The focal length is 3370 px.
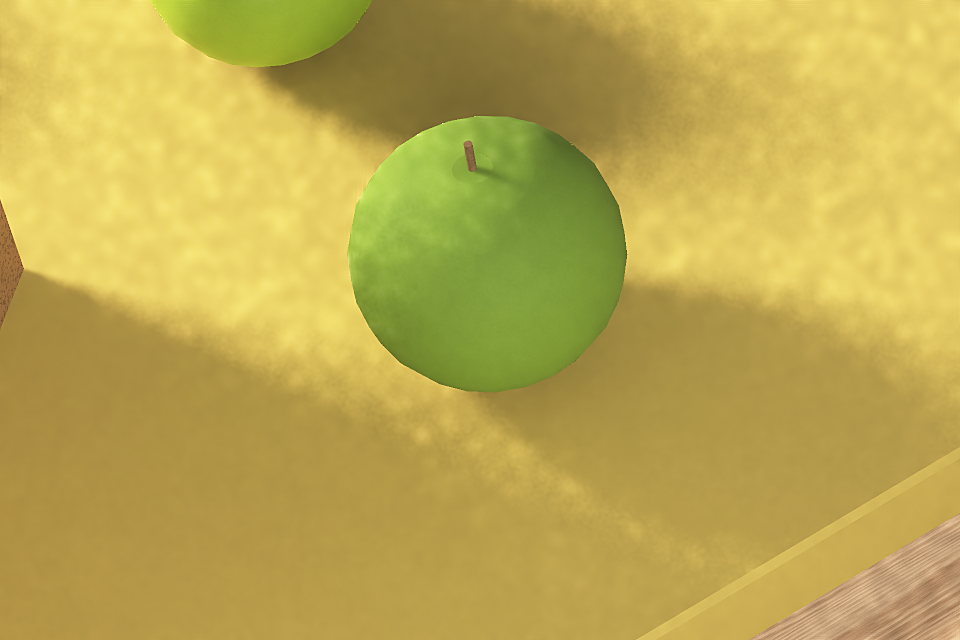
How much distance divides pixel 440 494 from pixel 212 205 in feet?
0.450

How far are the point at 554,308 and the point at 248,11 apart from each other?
16.0 cm

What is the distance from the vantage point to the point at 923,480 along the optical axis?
3.102ft

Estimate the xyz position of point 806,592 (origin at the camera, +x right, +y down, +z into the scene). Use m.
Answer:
(0.092, 0.077, 0.950)

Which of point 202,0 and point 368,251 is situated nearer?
point 368,251

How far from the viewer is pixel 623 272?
3.145 ft

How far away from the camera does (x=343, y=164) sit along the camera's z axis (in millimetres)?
1044

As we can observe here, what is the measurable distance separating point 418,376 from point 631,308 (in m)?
0.066

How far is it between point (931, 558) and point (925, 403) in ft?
3.331

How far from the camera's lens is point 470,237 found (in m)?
0.928

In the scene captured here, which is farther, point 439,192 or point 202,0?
point 202,0

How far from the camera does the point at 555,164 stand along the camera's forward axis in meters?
0.942

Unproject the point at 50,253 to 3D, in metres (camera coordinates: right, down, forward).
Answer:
(-0.132, -0.020, 1.035)

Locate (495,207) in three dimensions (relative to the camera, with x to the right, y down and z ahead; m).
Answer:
(0.004, -0.031, 0.930)

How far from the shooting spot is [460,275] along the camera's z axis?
36.52 inches

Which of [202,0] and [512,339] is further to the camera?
[202,0]

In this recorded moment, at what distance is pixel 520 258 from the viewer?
3.043 feet

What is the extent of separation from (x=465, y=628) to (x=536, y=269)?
0.331 ft

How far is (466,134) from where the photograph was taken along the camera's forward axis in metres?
0.948

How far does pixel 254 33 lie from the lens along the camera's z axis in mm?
1034

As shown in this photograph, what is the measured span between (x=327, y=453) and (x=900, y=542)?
0.166 meters
